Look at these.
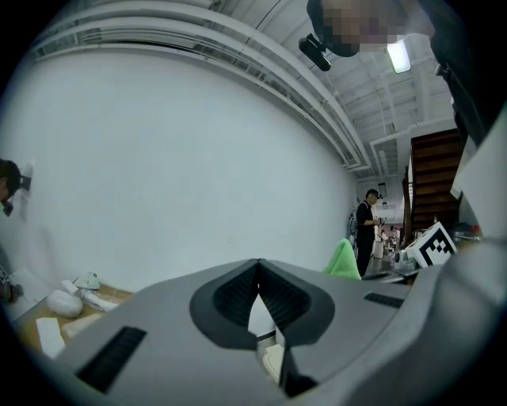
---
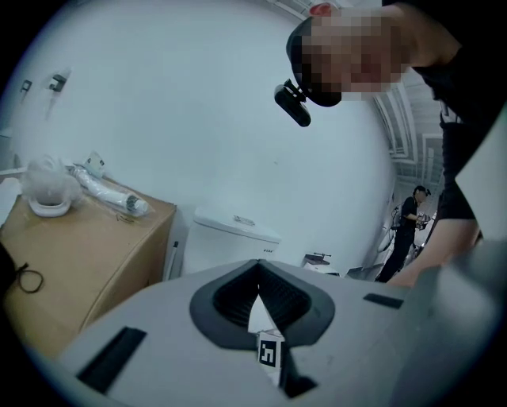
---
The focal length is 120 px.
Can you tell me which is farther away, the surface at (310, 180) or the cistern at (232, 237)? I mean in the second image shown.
surface at (310, 180)
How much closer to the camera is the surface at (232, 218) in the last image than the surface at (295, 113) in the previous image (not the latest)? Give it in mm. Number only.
893
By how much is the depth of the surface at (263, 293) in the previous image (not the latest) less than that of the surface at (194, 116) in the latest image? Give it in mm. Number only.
340
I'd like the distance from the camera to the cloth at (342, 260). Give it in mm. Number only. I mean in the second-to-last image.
170
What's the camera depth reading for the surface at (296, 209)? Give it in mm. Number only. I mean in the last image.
731
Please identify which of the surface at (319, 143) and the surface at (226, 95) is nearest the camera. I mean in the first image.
surface at (226, 95)
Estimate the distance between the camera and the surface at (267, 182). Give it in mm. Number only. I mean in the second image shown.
626
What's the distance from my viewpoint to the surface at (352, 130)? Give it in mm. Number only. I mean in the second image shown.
814
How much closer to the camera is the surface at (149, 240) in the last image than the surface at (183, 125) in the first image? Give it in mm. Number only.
418
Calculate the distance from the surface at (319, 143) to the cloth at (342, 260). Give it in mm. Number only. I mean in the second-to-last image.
1928
